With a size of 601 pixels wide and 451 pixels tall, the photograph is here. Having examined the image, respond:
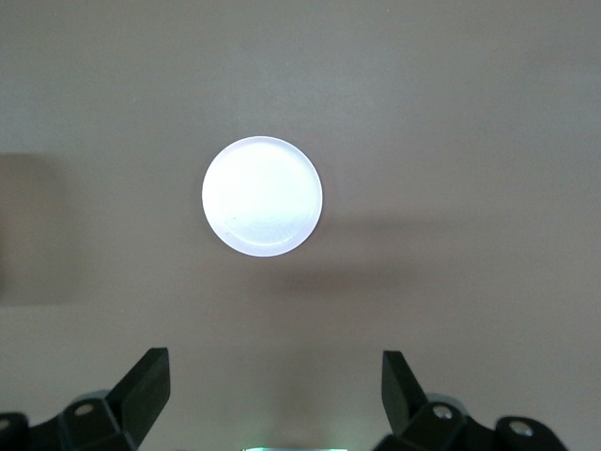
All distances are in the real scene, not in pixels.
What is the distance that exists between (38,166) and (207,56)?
32.7 centimetres

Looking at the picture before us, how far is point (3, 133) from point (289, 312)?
1.769ft

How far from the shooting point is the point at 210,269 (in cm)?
59.8

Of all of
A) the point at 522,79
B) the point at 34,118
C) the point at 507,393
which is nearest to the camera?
the point at 522,79

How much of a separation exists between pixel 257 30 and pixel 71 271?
49.3 cm

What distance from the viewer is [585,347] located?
0.589 meters

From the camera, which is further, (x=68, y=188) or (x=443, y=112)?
(x=68, y=188)

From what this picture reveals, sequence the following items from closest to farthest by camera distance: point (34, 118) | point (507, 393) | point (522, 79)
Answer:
1. point (522, 79)
2. point (34, 118)
3. point (507, 393)

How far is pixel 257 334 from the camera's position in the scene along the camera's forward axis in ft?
2.014

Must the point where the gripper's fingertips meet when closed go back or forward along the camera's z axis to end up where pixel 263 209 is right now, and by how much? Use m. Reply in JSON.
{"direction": "forward", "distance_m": 0.405}

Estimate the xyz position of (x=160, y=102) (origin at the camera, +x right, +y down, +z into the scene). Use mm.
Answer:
(-218, -190, 552)

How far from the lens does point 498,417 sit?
0.617m

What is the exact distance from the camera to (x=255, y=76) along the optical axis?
0.539 meters

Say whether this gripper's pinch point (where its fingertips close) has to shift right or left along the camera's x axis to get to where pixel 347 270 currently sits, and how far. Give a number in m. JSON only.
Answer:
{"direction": "right", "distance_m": 0.083}

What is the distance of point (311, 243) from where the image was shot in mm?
581

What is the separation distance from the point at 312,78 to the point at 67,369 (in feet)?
2.147

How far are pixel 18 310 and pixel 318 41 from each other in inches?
26.51

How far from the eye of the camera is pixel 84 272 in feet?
2.001

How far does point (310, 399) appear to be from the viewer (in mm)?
631

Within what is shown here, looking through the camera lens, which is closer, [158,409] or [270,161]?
[158,409]

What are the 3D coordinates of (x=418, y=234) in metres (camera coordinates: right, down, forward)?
(0.181, 0.012, 0.570)

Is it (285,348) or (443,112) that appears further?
(285,348)

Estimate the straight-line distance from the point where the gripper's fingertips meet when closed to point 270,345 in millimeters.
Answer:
476

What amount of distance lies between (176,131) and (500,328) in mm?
607

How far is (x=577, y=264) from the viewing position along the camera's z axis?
0.567 m

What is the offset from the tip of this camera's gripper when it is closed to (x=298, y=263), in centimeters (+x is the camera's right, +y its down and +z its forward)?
(0.3, -0.1, 42.5)

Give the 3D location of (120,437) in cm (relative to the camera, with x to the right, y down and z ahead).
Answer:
(-4.9, 5.6, 9.6)
